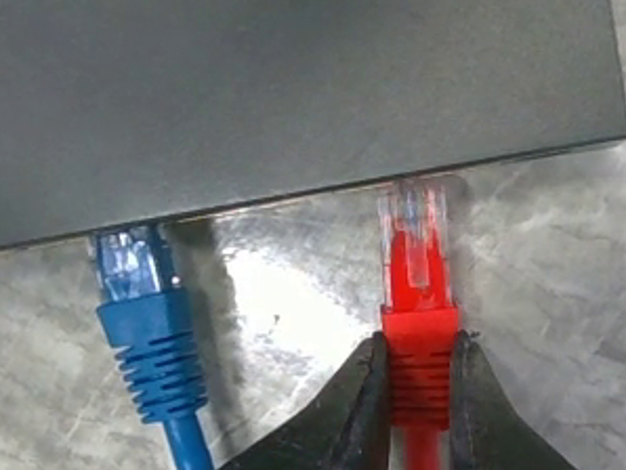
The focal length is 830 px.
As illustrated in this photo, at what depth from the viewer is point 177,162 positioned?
13.4 cm

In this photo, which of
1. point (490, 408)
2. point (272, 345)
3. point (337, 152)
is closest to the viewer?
point (490, 408)

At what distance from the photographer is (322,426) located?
102 millimetres

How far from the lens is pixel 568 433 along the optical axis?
0.474 ft

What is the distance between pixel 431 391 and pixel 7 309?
0.279 feet

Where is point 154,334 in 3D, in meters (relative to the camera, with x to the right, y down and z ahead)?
(-0.026, 0.017, 0.146)

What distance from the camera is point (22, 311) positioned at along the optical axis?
0.17 m

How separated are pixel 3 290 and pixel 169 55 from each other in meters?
0.07

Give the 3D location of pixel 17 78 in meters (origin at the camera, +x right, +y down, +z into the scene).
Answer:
(-0.046, -0.025, 0.140)

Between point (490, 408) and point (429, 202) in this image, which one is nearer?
point (490, 408)

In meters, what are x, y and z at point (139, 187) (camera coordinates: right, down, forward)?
(-0.027, -0.007, 0.136)

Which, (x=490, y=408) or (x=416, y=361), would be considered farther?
(x=416, y=361)

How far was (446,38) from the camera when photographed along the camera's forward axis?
123 mm

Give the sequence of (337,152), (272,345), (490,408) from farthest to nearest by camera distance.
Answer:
(272,345), (337,152), (490,408)

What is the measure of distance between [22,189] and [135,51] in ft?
0.10

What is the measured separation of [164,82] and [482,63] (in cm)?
4.9

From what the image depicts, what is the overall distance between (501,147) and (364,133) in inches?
0.82

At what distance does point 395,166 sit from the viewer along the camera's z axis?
12.6 cm

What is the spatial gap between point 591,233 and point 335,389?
0.06 m

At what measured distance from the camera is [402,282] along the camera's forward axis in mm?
145

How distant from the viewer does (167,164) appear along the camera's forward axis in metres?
0.14

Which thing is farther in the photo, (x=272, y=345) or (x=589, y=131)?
(x=272, y=345)

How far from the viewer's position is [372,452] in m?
0.11
